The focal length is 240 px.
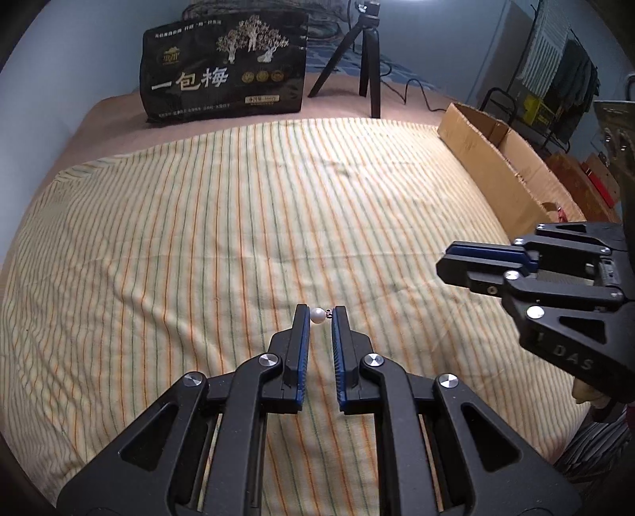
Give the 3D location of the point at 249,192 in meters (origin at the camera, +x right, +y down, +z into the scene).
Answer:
(-0.058, -0.049, 0.196)

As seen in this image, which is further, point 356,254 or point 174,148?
point 174,148

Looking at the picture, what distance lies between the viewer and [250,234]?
172mm

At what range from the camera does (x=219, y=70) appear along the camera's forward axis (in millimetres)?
240

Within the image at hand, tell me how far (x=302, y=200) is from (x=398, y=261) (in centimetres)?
9.1

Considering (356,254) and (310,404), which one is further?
(356,254)

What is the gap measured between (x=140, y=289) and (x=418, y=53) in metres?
1.980

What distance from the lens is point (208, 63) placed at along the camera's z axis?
22.8cm

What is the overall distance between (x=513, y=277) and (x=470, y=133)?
0.789 ft

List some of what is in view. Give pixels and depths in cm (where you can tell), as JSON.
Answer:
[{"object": "open cardboard box", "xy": [504, 171], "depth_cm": 20.0}, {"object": "black tripod", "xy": [363, 60]}, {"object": "black snack bag", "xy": [224, 68], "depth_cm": 23.9}, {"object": "white pearl earring", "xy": [318, 316], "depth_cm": 13.5}]

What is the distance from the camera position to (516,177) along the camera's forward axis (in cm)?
18.3

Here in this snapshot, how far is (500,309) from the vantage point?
16.2 centimetres

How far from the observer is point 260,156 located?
0.227 metres

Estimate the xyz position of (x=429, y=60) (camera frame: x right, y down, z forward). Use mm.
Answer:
(822, -1407, 1251)

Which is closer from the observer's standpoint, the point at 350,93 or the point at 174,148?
the point at 174,148

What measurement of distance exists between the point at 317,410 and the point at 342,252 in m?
0.106

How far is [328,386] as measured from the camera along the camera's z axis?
123mm

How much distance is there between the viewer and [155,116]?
0.248 meters
